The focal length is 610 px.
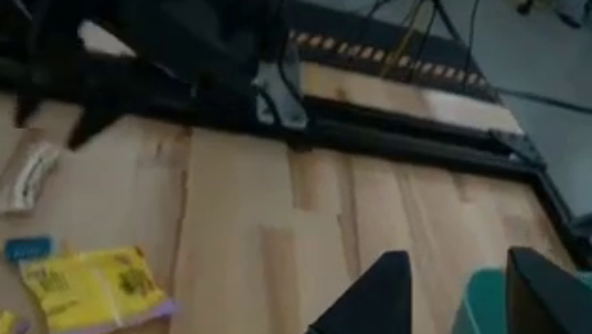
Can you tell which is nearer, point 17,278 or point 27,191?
point 17,278

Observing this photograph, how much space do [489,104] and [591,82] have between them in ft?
9.87

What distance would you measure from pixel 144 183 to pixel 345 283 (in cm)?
18.8

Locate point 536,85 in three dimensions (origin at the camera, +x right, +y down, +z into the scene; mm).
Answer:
(1298, -437, 3167)

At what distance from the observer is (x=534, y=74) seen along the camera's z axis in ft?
10.77

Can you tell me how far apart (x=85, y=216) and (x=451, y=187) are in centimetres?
36.1

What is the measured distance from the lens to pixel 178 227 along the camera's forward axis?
19.86 inches

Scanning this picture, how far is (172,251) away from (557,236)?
1.299ft

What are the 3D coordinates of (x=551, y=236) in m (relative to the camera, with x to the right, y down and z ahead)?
(0.272, 0.074, 0.621)

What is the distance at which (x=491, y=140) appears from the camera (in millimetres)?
714

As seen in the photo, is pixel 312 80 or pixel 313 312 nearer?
pixel 313 312

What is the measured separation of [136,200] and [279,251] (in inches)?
4.80

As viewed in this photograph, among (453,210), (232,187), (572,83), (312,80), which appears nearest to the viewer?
(232,187)

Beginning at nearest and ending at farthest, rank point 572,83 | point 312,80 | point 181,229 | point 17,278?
point 17,278
point 181,229
point 312,80
point 572,83

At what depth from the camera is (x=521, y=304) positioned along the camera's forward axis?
0.278ft

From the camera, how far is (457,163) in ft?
2.20

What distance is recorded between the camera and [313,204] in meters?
0.57

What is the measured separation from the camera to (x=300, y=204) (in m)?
0.56

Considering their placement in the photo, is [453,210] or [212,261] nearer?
[212,261]

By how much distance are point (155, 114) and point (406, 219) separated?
26.0 cm

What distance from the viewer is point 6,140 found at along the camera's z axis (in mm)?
537

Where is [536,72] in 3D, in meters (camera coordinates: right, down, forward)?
(1.359, -0.533, 3.317)

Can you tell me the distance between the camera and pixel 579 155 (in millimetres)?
2668
